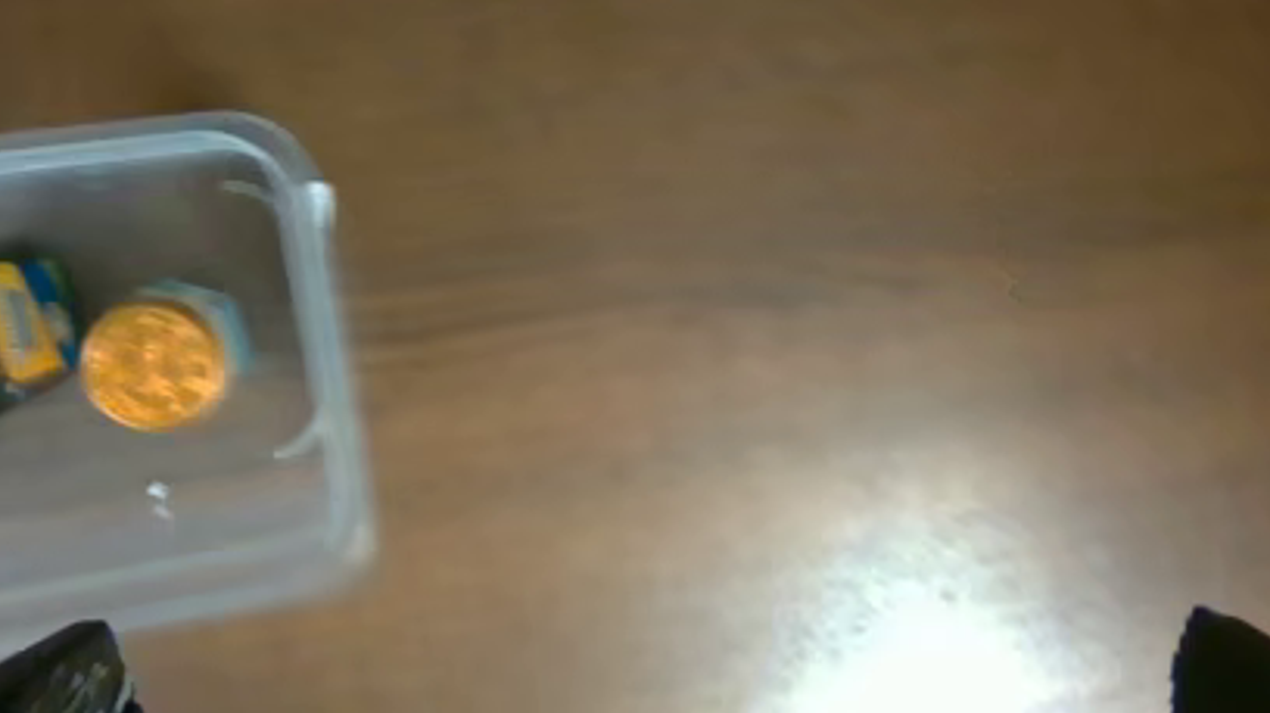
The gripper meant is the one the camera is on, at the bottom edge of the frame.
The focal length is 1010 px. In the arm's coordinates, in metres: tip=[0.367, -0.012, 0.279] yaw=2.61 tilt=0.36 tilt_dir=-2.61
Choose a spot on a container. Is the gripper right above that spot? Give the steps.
Container: at (51, 518)
Going straight down, the gripper lands at: (479, 318)
Offset right in the image ≈ -0.153 m
Offset up in the image ≈ -0.069 m
Image right, in the arm's axes = (cos(yaw), sin(yaw)) = (cos(2.61), sin(2.61)) = (-0.862, 0.507)
Image up, in the arm's axes = (-sin(yaw), cos(yaw)) = (-0.507, -0.862)
Move = offset right × image right + offset up × image up = -0.153 × (-0.862, 0.507) + (-0.069) × (-0.507, -0.862) = (0.167, -0.018) m
Goal = tip + move = (0.367, -0.012) + (0.167, -0.018) = (0.534, -0.030) m
Distance to move = √(0.167² + (-0.018)²) = 0.168 m
Lined up (within 0.02 m)? 0.168 ≥ 0.02, so no
